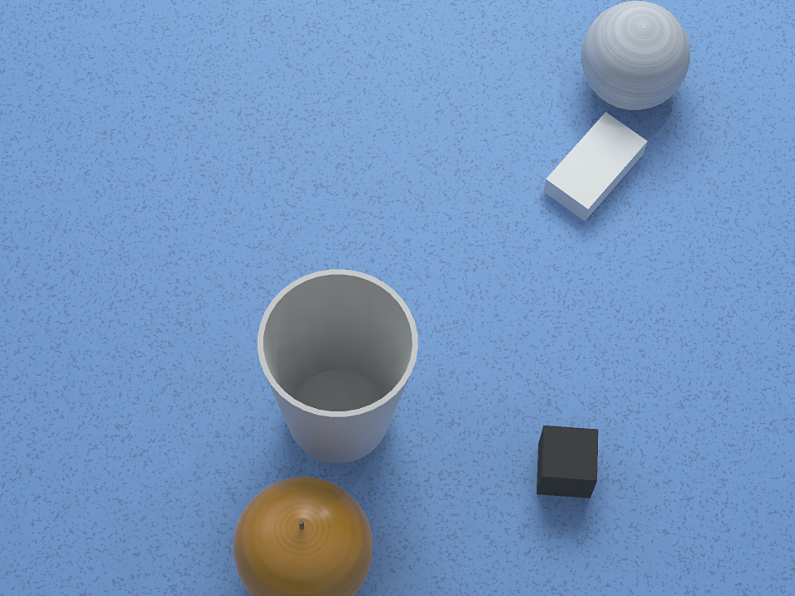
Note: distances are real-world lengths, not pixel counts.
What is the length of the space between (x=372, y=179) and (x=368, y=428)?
0.200 meters

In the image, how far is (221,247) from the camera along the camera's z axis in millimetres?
1108

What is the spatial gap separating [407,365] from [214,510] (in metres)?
0.156

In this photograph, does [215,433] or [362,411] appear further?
[215,433]

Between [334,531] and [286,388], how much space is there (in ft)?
0.345

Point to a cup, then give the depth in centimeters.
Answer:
(337, 360), 106.4 centimeters

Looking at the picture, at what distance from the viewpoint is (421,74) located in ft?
3.813

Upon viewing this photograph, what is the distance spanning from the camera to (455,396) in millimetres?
1073

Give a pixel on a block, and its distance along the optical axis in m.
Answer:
(595,166), 1.119 m

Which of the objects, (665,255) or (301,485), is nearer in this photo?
(301,485)

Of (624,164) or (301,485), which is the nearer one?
(301,485)

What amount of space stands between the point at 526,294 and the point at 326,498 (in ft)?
0.658

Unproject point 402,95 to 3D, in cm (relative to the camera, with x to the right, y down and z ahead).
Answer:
(0.3, -12.7, 115.5)

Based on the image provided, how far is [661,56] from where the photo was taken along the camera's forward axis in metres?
1.102

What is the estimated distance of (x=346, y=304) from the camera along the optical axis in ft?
3.311

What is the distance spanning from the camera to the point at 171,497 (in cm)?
104.3

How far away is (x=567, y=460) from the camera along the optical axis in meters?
1.026

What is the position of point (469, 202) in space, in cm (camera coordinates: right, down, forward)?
(4.4, -5.8, 112.6)

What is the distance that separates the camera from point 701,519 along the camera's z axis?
1046mm
